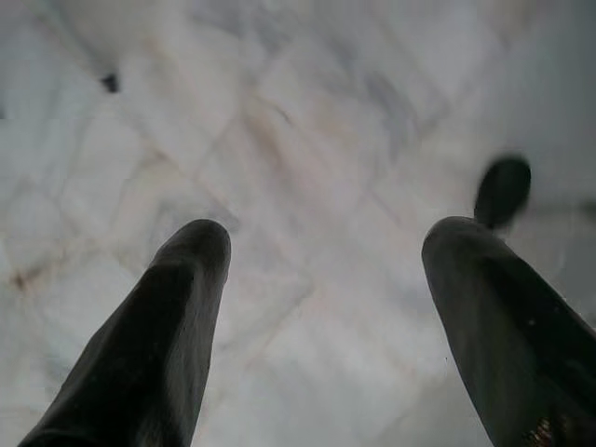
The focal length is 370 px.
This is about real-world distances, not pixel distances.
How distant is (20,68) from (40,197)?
29.7 centimetres

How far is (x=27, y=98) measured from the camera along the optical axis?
83.6 cm

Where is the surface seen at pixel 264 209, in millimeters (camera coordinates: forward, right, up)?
(657, -63, 27)

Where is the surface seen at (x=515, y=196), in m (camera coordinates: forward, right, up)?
(0.562, 0.322, 0.044)

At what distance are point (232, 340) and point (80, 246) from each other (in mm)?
403

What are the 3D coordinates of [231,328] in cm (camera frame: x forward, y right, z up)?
(72.0, -13.4, -19.8)

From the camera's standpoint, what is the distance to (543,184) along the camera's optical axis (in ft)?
1.806

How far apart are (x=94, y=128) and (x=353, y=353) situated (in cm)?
69.8

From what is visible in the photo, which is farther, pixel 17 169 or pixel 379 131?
pixel 17 169

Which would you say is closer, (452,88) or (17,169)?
(452,88)

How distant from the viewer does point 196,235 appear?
0.088m

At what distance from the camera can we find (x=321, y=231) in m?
0.641

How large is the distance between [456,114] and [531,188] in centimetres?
15.6

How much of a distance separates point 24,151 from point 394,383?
3.026ft

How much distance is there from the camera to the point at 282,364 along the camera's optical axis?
70.2cm

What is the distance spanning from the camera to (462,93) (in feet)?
1.826

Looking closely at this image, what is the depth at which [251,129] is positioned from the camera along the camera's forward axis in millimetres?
637

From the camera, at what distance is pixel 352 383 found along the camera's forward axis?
2.201 feet

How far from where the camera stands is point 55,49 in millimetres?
823

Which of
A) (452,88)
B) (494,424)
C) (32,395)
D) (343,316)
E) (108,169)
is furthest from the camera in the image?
(32,395)

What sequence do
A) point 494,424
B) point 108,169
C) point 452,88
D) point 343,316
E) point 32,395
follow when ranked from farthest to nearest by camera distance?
point 32,395 → point 108,169 → point 343,316 → point 452,88 → point 494,424

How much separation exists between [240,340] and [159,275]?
2.258ft
